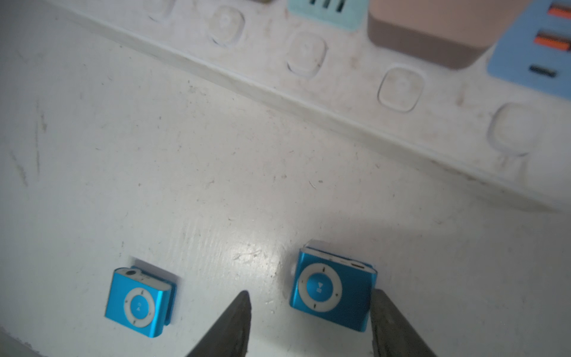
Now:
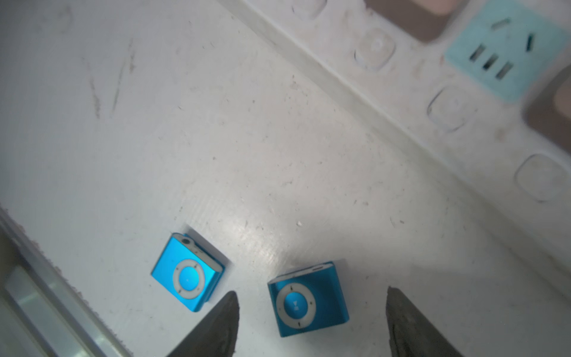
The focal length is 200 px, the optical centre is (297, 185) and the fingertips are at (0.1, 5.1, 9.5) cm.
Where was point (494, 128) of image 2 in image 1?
[347, 59]
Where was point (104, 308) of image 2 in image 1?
out of view
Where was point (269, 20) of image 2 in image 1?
[135, 35]
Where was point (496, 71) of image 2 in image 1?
[336, 5]
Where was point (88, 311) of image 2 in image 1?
out of view
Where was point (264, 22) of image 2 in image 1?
[135, 39]
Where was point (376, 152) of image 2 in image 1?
[280, 125]
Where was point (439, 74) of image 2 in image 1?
[288, 27]
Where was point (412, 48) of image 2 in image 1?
[258, 12]
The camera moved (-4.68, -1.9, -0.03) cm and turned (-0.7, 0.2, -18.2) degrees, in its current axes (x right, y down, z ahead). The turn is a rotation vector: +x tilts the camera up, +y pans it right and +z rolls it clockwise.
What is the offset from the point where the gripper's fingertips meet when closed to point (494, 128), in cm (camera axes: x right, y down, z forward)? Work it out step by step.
Match in image 1: (347, 59)
Lens distortion: small
Corrected for the turn = (347, 59) rotated by (0.7, -0.2, 18.2) degrees = (384, 78)
Shift in x = 384 - 494 = -110 px
Pixels from centre = 384 - 297 = 87 px
Depth = (focal length · move right - pixels from centre · move ahead) / shift = (200 · (-4.68) - 87 · (-0.03)) / (-110) = (-936 - (-2.61)) / (-110) = -933.39 / (-110) = 8.5 cm
Right of the camera = (x - centre x) · depth / focal length = (494 - 297) · 8.5 / 200 = 8.4 cm
Down from the camera = (y - centre y) · depth / focal length = (128 - 185) · 8.5 / 200 = -2.4 cm
Offset = (right, down, depth) - fingertips = (8.4, -2.4, 8.5) - (0.1, 5.1, 9.5) = (8.3, -7.5, -1.0) cm
Between the fingers? no
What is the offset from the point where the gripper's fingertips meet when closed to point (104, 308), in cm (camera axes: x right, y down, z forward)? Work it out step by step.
Match in image 1: out of view, so can't triangulate
Estimated depth ≈ 14.4 cm
Right of the camera ≈ -14.0 cm
Down from the camera ≈ 8.3 cm
Offset = (right, down, depth) - fingertips = (-14.0, 8.3, 14.4) - (0.1, 5.1, 9.5) = (-14.1, 3.2, 4.9) cm
Between the fingers? no
